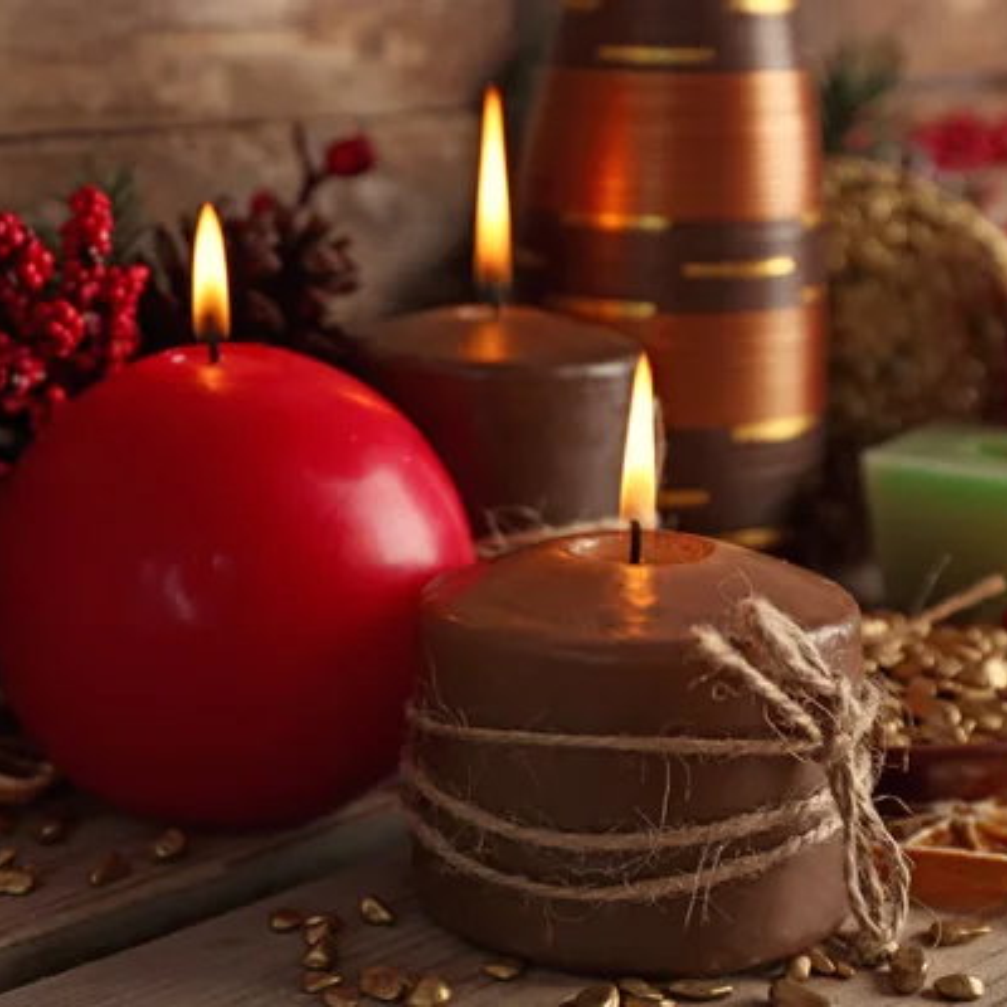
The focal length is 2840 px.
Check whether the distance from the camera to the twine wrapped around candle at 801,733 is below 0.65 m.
yes
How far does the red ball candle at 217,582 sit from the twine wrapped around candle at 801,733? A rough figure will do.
0.10 m
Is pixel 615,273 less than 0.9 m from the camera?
yes
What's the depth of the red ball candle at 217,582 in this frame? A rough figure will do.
0.47 m
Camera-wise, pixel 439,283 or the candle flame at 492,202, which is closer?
the candle flame at 492,202
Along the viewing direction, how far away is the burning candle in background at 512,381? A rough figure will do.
0.53 m
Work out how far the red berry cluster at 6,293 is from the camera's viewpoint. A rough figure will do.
0.52 m
